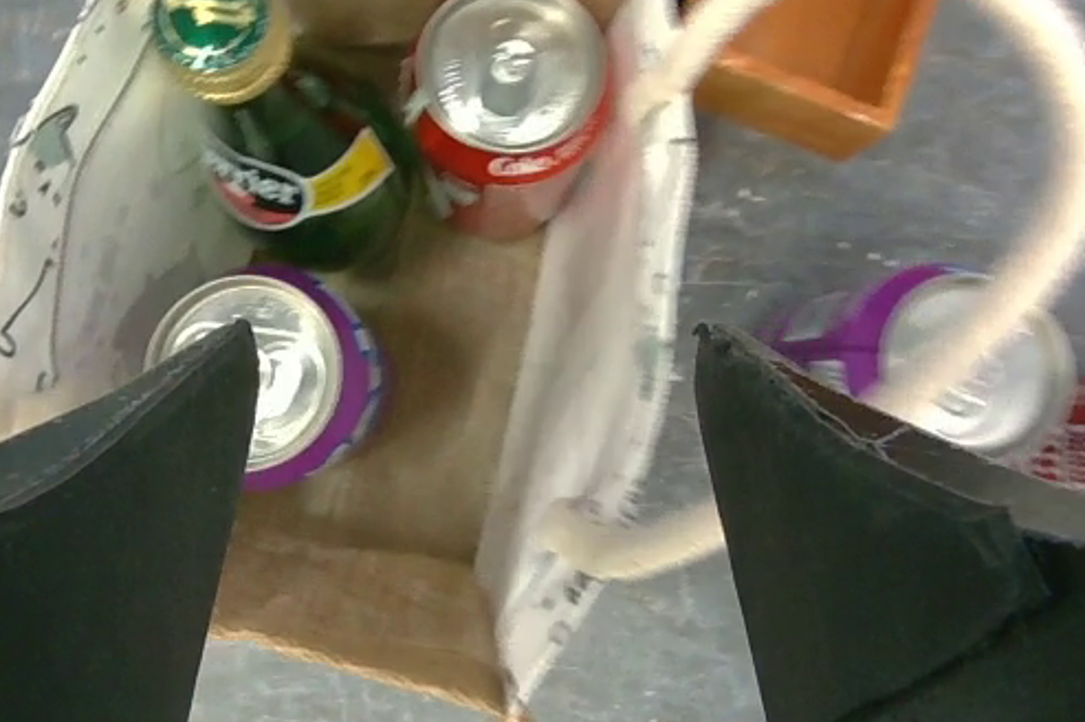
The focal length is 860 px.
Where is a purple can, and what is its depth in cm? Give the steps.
Position in the image: (320, 357)
Endpoints: (207, 284), (343, 454)
Apparent size = √((343 - 207)² + (454 - 284)²) = 218 px
Actual size ≈ 6.1 cm
Distance from the camera = focal length · actual size / apparent size = 860 · 6.1 / 218 = 24.1 cm
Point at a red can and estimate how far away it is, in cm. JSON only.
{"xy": [511, 89], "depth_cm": 24.6}
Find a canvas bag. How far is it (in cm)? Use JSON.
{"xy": [419, 571], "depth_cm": 29.3}
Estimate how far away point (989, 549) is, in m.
0.065
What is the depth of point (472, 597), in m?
0.292
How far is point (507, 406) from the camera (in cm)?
34.6
